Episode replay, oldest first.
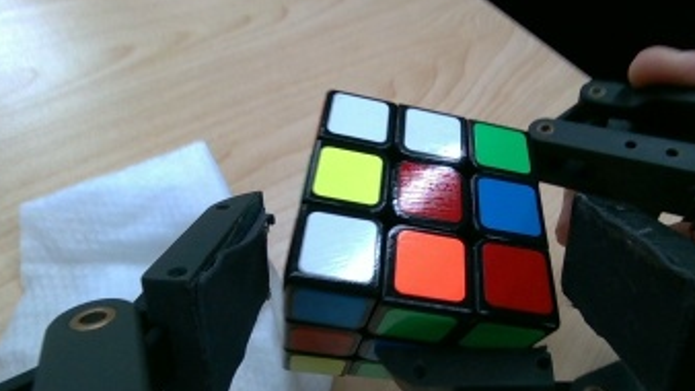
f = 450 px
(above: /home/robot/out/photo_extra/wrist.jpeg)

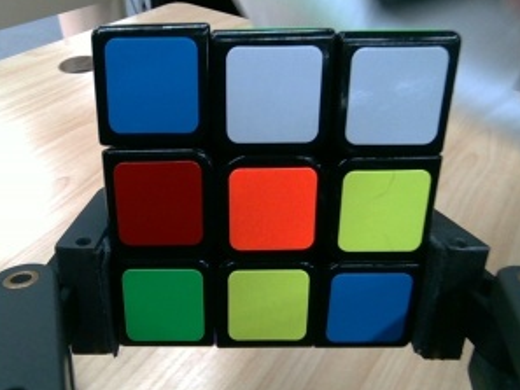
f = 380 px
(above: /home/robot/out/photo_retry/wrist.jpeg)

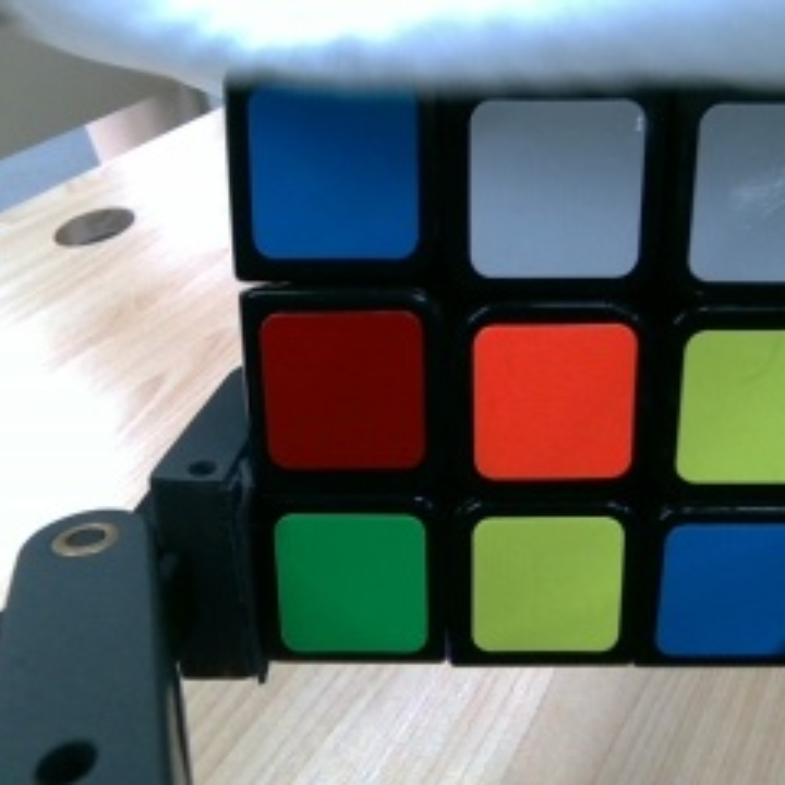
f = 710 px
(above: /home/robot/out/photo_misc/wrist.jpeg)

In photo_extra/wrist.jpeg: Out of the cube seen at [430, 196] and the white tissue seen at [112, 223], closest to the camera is the cube.
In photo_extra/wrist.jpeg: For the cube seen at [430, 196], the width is 5.4 centimetres.
